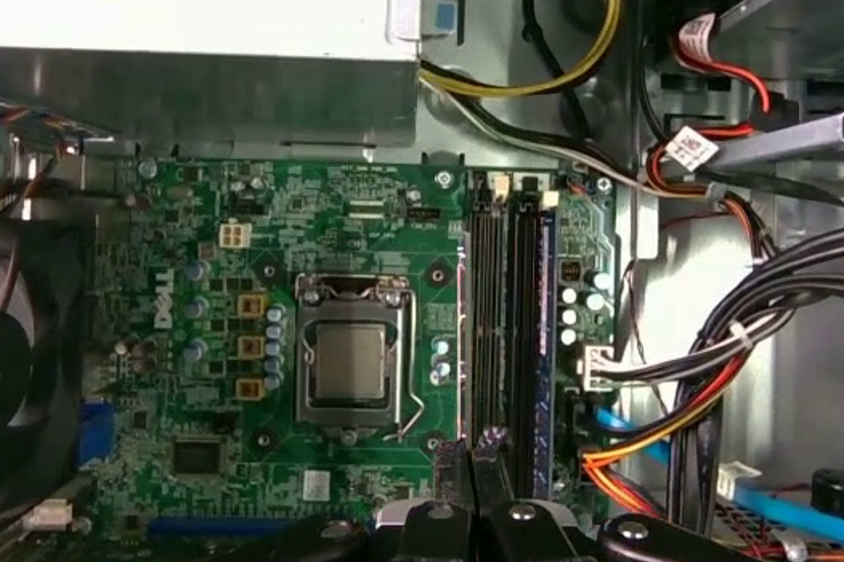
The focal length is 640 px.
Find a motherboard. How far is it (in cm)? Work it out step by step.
Pixel: (312, 323)
Opposite edges: (105, 348), (583, 355)
Span in pixels = sqrt((583 - 105)**2 + (355 - 348)**2) = 478 px
True span ~ 21.0 cm
Depth = focal length * true span / span in pixels = 640 * 21.0 / 478 = 28.1 cm
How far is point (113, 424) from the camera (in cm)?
28.0
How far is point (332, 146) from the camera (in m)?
0.29
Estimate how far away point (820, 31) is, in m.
0.23
